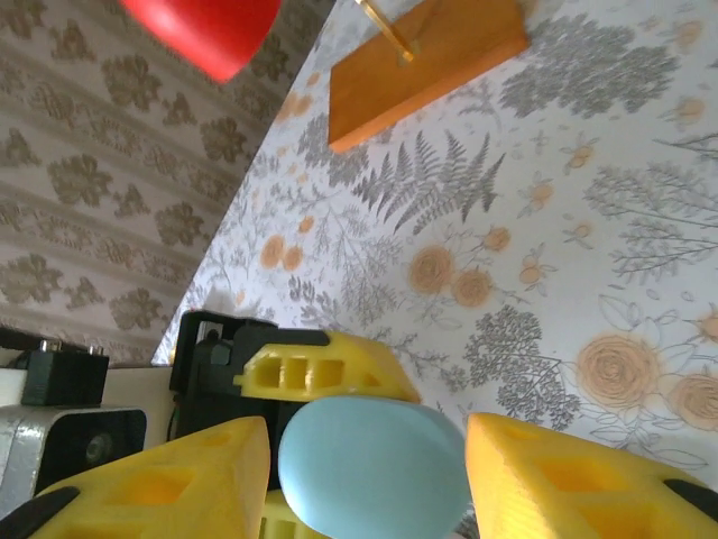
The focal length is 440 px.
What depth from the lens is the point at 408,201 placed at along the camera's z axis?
38.6 centimetres

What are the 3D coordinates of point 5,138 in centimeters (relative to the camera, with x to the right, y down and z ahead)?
(-40.6, -14.8, 49.3)

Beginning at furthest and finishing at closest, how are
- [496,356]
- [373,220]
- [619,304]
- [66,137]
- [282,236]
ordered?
[66,137]
[282,236]
[373,220]
[496,356]
[619,304]

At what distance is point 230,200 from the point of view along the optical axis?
0.685 meters

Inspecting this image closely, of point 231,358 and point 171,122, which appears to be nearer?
point 231,358

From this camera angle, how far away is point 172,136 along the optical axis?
0.603 meters

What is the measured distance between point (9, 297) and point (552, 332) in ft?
2.030

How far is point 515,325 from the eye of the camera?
287 mm

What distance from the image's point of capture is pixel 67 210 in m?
0.552

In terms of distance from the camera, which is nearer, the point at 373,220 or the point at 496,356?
the point at 496,356

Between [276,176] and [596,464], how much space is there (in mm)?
519

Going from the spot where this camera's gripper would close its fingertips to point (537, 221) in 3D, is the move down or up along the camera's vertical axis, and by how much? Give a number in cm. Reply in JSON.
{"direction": "up", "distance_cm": 6.8}

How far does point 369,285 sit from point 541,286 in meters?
0.148

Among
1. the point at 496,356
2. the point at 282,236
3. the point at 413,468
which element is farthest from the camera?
the point at 282,236

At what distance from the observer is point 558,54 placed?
33.6 centimetres

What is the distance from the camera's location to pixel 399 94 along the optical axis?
0.417 m

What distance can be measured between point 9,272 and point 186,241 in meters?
0.217

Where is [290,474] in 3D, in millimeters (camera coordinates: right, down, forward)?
(-21, 60, 128)

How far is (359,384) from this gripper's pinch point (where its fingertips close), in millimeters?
56

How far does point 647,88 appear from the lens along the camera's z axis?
0.927 feet

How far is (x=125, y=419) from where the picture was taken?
0.449 ft

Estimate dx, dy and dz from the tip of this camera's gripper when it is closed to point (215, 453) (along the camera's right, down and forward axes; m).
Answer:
(-0.026, -0.005, -0.020)

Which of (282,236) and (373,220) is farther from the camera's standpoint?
(282,236)

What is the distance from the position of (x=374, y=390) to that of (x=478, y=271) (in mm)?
193

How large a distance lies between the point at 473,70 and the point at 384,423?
0.345m

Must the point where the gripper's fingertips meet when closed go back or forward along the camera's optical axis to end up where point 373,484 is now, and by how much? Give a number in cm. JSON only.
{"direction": "forward", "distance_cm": 2.8}

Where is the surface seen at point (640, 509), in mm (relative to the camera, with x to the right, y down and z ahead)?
(37, 32, 58)
